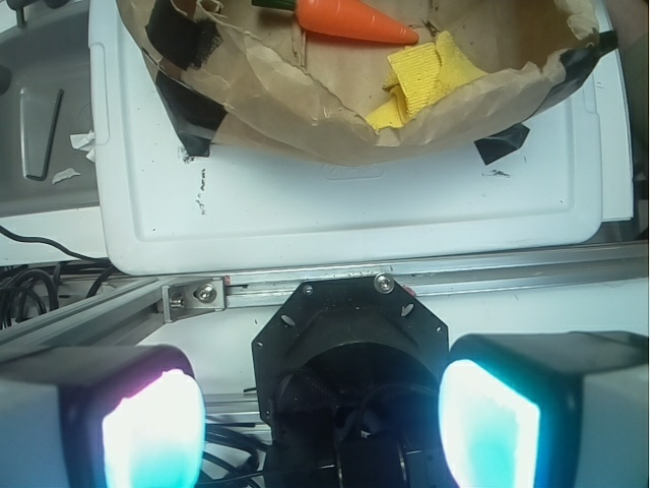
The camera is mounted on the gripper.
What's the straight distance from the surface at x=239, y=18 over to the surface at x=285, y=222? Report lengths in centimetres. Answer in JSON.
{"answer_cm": 17.4}

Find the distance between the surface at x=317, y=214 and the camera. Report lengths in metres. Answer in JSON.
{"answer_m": 0.294}

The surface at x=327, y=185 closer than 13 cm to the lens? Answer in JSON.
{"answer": false}

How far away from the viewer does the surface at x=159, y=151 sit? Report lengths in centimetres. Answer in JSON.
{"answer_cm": 30.0}

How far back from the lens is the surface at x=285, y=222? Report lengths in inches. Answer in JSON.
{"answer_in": 11.6}

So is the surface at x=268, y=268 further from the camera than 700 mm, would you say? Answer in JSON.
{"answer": false}

